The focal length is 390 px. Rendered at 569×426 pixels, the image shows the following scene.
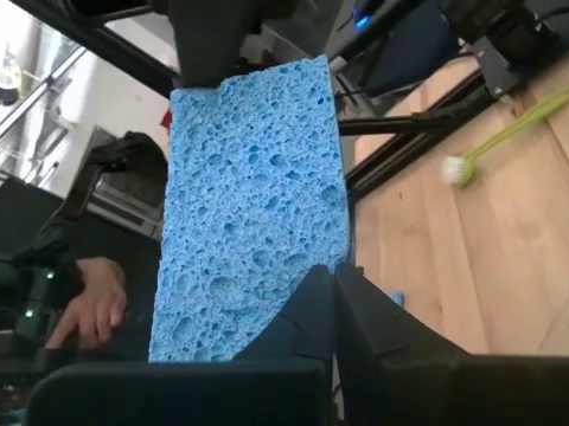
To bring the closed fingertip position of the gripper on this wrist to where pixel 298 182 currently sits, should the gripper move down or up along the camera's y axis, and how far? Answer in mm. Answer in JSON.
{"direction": "up", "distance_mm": 29}

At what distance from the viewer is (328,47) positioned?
113.7cm

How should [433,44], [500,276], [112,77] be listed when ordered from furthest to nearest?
[112,77]
[433,44]
[500,276]

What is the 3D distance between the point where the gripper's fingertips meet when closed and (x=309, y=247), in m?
0.013

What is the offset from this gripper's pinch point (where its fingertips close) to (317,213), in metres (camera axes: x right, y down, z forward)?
(-0.003, -0.019, 0.012)

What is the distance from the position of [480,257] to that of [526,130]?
17.5cm

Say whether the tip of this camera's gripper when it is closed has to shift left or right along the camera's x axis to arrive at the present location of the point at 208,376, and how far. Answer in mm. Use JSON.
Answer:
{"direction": "left", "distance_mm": 20}

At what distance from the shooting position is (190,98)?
0.148 metres

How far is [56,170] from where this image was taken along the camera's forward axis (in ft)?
14.419

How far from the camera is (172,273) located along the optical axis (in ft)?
0.405

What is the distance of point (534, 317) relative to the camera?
363 mm

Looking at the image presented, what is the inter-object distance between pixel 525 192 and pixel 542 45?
0.200m

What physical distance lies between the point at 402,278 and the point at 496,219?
5.83 inches

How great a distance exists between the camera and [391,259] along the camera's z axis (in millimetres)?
574

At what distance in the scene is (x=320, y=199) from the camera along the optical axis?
0.122 m

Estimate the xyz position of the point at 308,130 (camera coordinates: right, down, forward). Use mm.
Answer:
(8, -28, 133)

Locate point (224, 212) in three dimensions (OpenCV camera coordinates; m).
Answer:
(-0.020, 0.000, 0.127)

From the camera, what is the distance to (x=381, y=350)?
0.203ft

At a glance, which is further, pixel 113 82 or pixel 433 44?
pixel 113 82

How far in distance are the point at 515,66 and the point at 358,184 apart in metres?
0.314

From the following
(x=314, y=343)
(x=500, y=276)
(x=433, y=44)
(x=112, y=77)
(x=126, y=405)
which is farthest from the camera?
(x=112, y=77)

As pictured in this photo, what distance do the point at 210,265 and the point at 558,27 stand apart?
569 mm

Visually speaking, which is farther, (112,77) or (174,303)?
(112,77)

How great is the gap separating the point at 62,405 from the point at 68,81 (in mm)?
5348

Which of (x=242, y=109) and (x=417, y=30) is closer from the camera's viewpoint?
(x=242, y=109)

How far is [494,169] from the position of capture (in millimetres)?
488

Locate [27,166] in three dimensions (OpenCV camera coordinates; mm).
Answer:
(-2721, -498, 4108)
